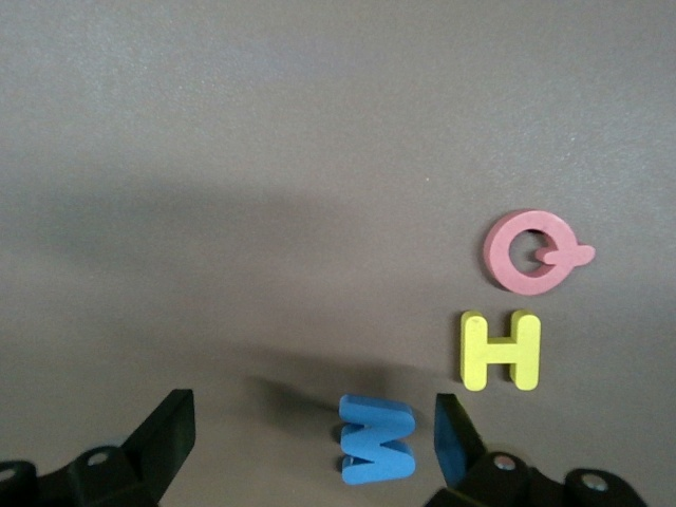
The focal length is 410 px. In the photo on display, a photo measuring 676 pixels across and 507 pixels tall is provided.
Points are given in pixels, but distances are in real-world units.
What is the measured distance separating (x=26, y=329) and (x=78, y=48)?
0.119 meters

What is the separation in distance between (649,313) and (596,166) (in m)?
0.062

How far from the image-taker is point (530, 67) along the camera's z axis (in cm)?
14.7

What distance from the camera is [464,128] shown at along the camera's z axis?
152 mm

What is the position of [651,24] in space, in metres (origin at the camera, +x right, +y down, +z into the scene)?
(0.108, -0.082, 0.143)

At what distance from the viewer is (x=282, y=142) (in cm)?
15.7

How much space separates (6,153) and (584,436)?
0.264 m

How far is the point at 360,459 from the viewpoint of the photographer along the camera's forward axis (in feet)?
0.555

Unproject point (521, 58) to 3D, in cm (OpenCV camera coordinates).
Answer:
(6.5, -7.2, 14.7)

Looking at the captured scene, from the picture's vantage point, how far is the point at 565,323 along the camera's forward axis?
0.162m

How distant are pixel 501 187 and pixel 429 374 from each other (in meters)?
0.080

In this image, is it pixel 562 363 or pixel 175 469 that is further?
pixel 562 363

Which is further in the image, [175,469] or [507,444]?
[507,444]

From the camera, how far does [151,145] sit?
0.161m

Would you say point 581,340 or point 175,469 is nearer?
point 175,469

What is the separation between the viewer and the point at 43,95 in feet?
0.526

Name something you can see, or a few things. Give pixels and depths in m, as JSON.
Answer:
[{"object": "blue letter", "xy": [375, 439], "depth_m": 0.163}]

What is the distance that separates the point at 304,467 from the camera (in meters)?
0.179
